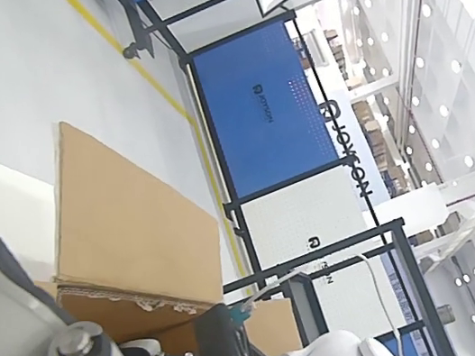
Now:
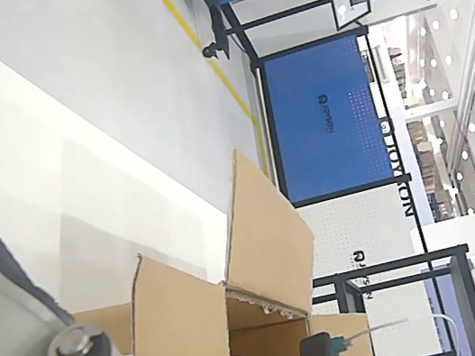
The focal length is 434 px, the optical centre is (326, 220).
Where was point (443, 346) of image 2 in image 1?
[408, 318]
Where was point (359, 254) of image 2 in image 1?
[314, 240]
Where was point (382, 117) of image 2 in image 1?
[321, 102]
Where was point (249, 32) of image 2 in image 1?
[172, 28]
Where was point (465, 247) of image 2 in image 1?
[401, 219]
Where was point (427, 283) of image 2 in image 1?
[383, 257]
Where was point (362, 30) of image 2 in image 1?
[289, 14]
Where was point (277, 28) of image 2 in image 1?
[200, 20]
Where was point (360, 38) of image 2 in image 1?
[288, 23]
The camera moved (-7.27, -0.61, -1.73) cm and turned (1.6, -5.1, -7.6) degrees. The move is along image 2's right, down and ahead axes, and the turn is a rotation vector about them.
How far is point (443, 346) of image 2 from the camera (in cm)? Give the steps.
In image 1: (408, 318)
Lens distortion: small
With the camera's turn undone = (408, 318) rotated by (-1.6, 5.1, 7.6) degrees = (434, 346)
Shift in x = 434 - 443 = -9 px, too small to triangulate
Depth by eye: about 318.3 cm
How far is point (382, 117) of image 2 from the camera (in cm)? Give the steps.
In image 1: (321, 102)
Lens distortion: small
With the camera's turn undone = (321, 102) rotated by (-1.6, 5.1, 7.6) degrees = (374, 117)
Shift in x = 374 - 382 = -8 px, too small to triangulate
Depth by eye: about 371.5 cm
